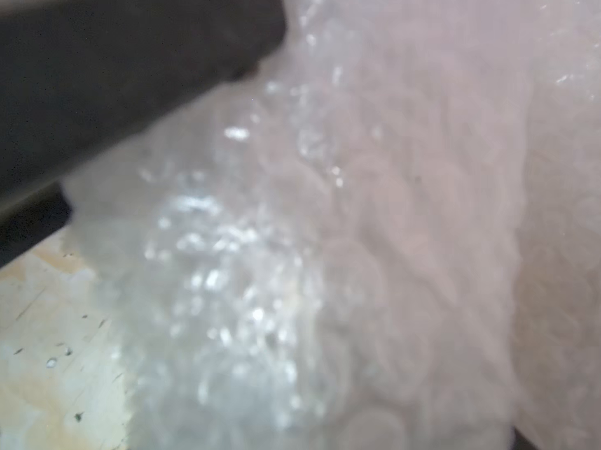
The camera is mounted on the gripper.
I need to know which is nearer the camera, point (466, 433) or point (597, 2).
point (466, 433)
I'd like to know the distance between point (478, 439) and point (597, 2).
17.3 cm
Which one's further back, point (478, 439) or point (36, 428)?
point (36, 428)
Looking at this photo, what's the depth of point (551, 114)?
10.5 cm
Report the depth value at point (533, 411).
9.1 cm
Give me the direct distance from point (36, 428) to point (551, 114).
23.2 cm
